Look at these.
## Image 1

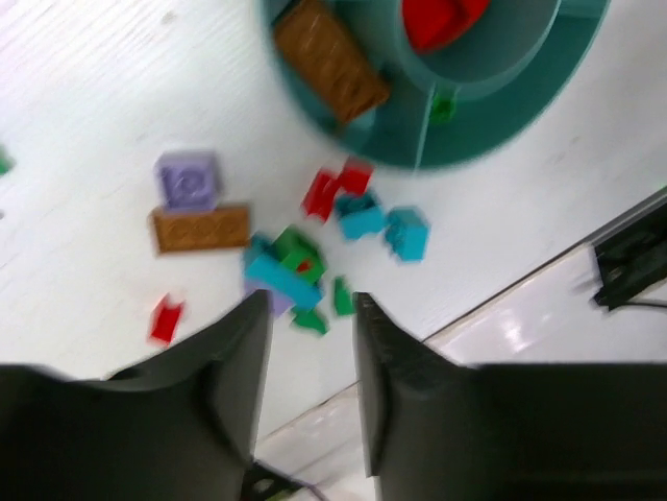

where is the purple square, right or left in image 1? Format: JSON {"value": "left"}
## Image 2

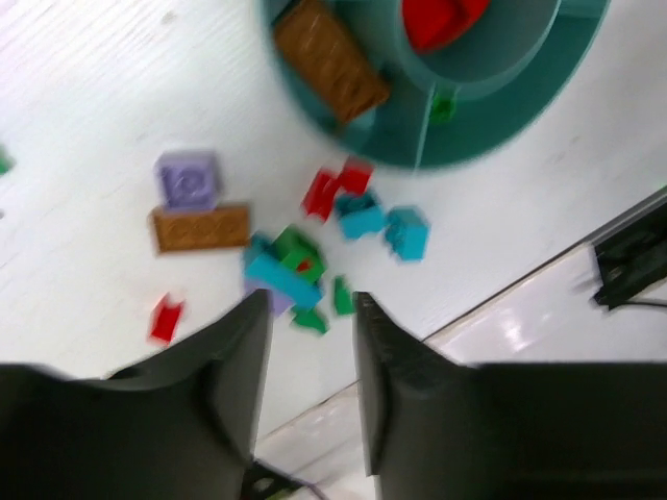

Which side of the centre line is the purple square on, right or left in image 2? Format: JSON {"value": "left"}
